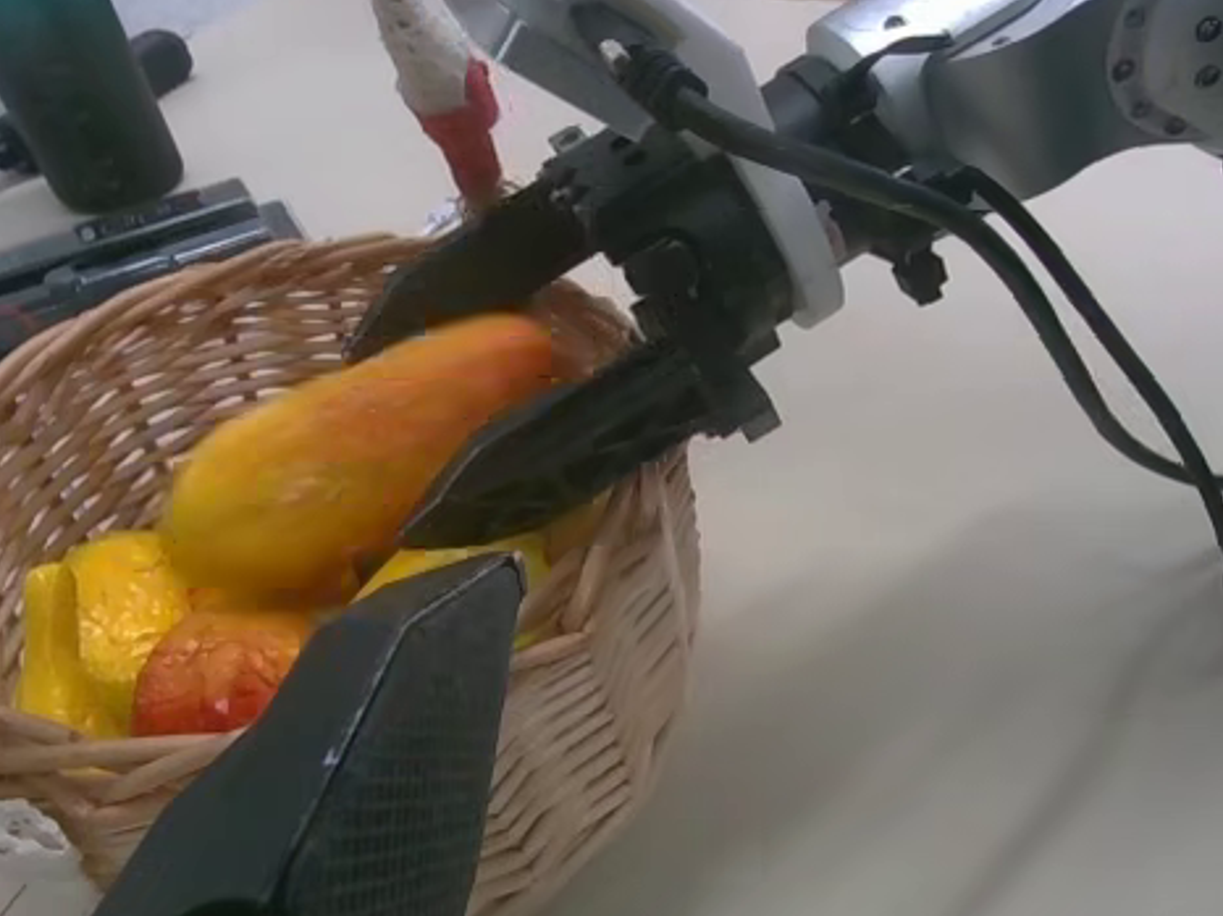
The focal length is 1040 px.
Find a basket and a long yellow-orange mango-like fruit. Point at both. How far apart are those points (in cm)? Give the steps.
Basket: pixel (59, 452), depth ≈ 28.1 cm
Long yellow-orange mango-like fruit: pixel (303, 489), depth ≈ 24.9 cm
Difference across the image ≈ 8.3 cm
Depth difference = 28.1 - 24.9 = 3.2 cm
Straight-line distance = sqrt(difference across the image^2 + depth difference^2) = sqrt(8.3^2 + 3.2^2) = 8.9 cm
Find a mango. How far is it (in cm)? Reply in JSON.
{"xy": [135, 597], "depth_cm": 25.4}
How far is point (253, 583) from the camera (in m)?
0.25
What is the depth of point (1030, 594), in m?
0.33
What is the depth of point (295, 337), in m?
0.33
